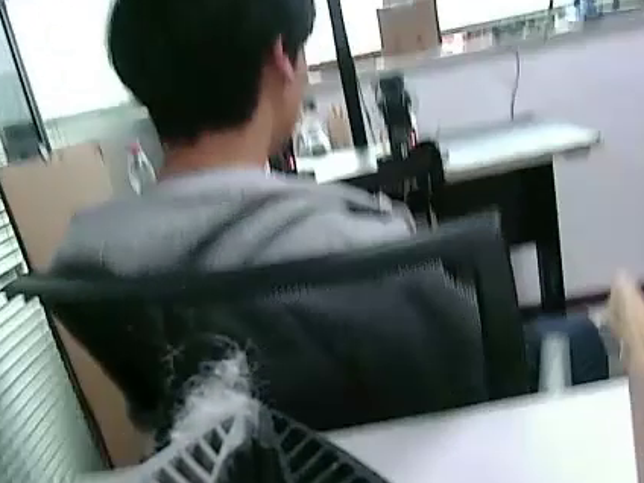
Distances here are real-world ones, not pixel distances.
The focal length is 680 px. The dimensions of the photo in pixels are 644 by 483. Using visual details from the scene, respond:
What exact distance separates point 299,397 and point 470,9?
1890 millimetres

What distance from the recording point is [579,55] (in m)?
2.173

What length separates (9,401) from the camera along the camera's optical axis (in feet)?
3.360

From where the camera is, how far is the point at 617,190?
227.4cm

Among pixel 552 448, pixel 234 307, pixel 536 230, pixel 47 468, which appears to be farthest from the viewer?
pixel 536 230

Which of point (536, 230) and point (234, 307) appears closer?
point (234, 307)

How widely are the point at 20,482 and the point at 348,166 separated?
87.4 cm

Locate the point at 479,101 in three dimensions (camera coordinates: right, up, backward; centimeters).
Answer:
(49.1, 43.7, -221.1)

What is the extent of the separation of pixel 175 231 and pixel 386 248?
20.2cm

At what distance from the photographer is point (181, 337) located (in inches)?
25.29

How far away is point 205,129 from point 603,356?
723 millimetres

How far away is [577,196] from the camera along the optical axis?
228.1cm

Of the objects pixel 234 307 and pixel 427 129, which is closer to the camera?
pixel 234 307

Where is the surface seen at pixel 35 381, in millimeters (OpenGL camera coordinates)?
(-470, -230, -1098)

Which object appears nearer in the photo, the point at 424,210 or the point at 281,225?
the point at 281,225

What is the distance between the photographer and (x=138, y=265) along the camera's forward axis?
24.67 inches

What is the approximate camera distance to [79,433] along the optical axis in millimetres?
1190

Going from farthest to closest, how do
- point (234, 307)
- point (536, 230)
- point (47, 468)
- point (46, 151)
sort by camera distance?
point (536, 230) > point (46, 151) > point (47, 468) > point (234, 307)

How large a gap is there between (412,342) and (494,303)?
0.085m

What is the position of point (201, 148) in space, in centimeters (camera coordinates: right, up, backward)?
(-12.5, 9.6, -71.3)

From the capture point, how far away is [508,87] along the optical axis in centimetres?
220.0

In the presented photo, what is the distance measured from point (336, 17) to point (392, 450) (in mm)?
1235

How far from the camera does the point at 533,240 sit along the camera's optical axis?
1.969 metres
